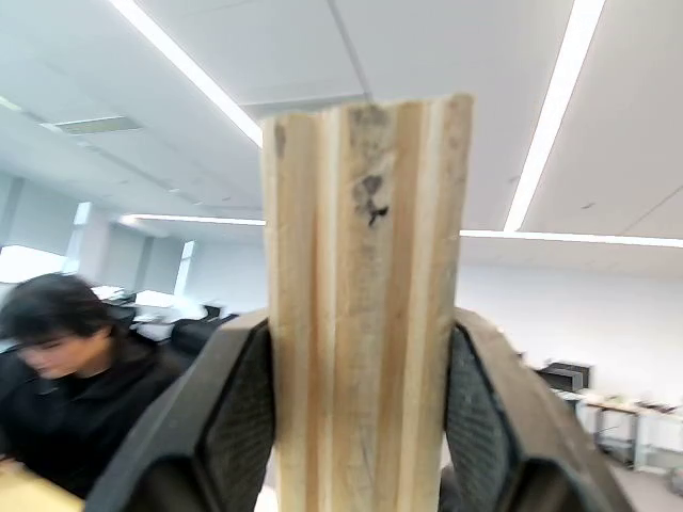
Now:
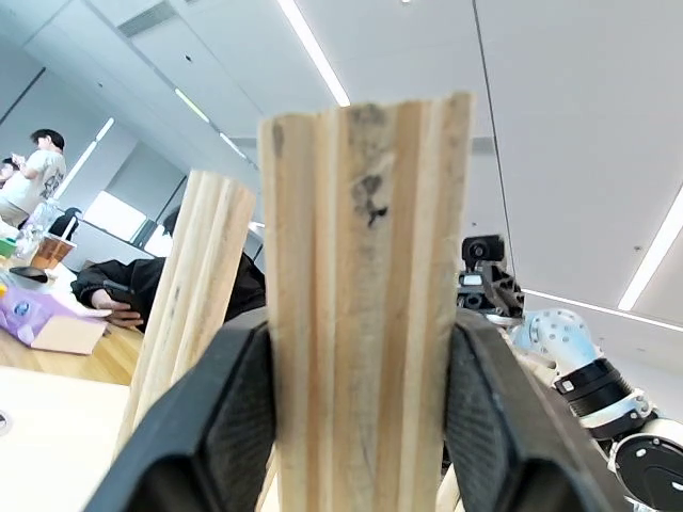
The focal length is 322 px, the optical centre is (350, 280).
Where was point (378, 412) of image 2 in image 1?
moved
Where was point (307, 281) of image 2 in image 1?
moved
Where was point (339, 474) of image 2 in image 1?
moved
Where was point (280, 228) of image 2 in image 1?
moved
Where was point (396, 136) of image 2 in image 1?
moved
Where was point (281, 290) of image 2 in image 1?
moved
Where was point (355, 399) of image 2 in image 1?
moved
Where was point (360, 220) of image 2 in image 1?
moved
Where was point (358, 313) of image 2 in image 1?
moved
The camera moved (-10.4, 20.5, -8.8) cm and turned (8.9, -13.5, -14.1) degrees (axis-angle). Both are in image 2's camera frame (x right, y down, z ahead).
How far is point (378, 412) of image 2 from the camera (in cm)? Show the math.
Same point in image 1: it moved, so can't triangulate
Estimated depth ≈ 7.8 cm
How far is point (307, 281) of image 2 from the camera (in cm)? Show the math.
Same point in image 1: it moved, so can't triangulate
Estimated depth ≈ 7.3 cm
